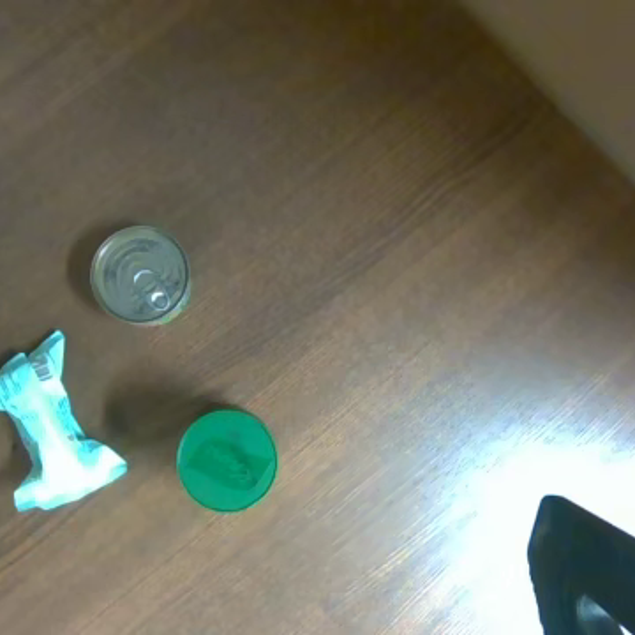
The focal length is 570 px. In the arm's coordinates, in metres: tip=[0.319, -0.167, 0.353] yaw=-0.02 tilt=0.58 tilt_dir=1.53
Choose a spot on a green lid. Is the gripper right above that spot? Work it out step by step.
Green lid: pixel (224, 455)
Going straight down, the gripper lands at: (236, 436)
Gap right in the picture ≈ -0.008 m
Gap up in the picture ≈ -0.012 m
Picture right, in the arm's axes = (cos(yaw), sin(yaw)) = (cos(-0.02), sin(-0.02)) = (1.000, -0.020)
Picture up, in the arm's axes = (-sin(yaw), cos(yaw)) = (0.020, 1.000)
Move = gap right * picture right + gap up * picture up = -0.008 * (1.000, -0.020) + (-0.012) * (0.020, 1.000) = (-0.008, -0.012) m
Goal = tip + move = (0.319, -0.167) + (-0.008, -0.012) = (0.311, -0.179) m
Length of the move = sqrt((-0.008)^2 + (-0.012)^2) = 0.014 m
Lined up (within 0.02 m)? 0.014 < 0.02, so yes
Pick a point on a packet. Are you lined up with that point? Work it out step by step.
Packet: pixel (76, 466)
Going straight down, the gripper lands at: (236, 436)
Gap right in the picture ≈ -0.116 m
Gap up in the picture ≈ -0.024 m
Picture right, in the arm's axes = (cos(yaw), sin(yaw)) = (cos(-0.02), sin(-0.02)) = (1.000, -0.020)
Picture up, in the arm's axes = (-sin(yaw), cos(yaw)) = (0.020, 1.000)
Move = gap right * picture right + gap up * picture up = -0.116 * (1.000, -0.020) + (-0.024) * (0.020, 1.000) = (-0.116, -0.022) m
Goal = tip + move = (0.319, -0.167) + (-0.116, -0.022) = (0.203, -0.189) m
Length of the move = sqrt((-0.116)^2 + (-0.022)^2) = 0.118 m
Lined up (within 0.02 m)? 0.118 >= 0.02, so no
